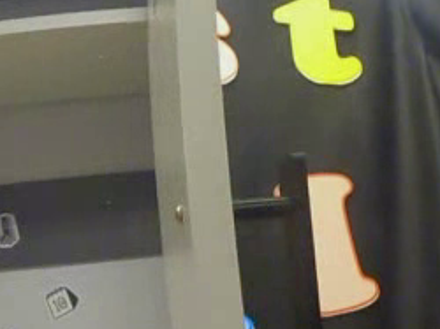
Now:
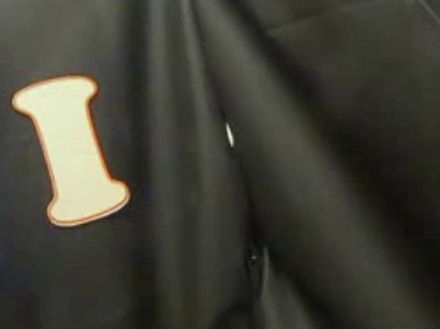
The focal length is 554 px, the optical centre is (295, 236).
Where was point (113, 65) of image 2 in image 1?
[366, 164]
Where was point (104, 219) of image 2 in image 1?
[355, 312]
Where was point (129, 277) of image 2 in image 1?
out of view
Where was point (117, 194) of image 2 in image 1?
[367, 290]
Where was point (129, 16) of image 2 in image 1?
[379, 116]
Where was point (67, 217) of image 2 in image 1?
[326, 308]
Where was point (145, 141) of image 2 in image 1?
[393, 241]
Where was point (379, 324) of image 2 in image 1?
out of view
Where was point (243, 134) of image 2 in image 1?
out of view
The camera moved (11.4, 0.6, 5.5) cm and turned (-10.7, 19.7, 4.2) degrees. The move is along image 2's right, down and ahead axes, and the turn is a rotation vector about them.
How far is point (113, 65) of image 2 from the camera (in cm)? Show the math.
Same point in image 1: (366, 164)
Lens distortion: too large to triangulate
Depth by eye ≈ 108.3 cm
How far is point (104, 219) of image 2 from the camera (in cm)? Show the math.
Same point in image 1: (355, 312)
Lens distortion: too large to triangulate
Depth by eye ≈ 104.5 cm
